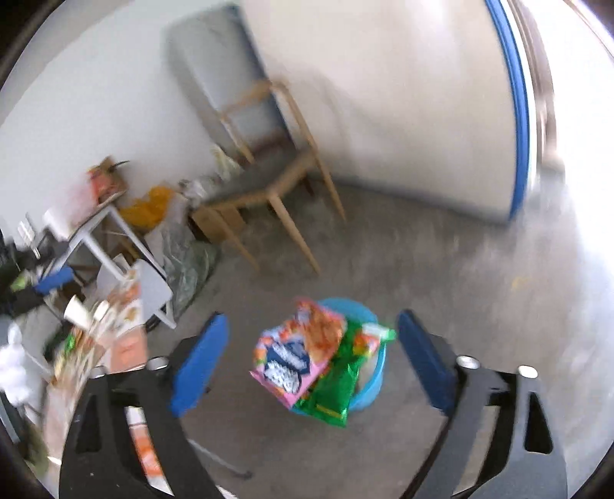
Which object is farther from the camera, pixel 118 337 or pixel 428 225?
pixel 428 225

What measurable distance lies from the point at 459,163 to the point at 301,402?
0.915m

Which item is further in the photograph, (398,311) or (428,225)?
(428,225)

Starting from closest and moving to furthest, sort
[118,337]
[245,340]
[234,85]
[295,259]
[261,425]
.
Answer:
[118,337] < [261,425] < [245,340] < [295,259] < [234,85]

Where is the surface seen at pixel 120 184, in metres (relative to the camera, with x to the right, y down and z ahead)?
(-1.590, -0.552, 1.411)

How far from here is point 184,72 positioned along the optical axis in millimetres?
1204

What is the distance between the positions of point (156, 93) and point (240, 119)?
1.007 metres

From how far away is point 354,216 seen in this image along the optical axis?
112.6cm

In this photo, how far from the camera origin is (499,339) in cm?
46.7

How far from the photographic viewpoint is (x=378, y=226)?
3.288ft

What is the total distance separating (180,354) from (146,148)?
7.495ft

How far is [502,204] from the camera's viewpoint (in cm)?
67.7

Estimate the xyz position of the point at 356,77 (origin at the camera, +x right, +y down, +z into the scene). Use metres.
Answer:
(0.185, -0.744, 0.802)

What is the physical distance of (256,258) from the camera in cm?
119.1

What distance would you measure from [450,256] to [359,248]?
366 mm

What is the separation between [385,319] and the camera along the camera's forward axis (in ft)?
2.226

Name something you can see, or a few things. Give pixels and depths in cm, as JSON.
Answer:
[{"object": "blue bin", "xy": [370, 388], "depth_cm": 35.0}, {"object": "green packet", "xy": [334, 388], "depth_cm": 34.1}, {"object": "pink snack packet", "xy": [286, 365], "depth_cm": 41.2}]

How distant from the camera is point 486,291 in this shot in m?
0.586
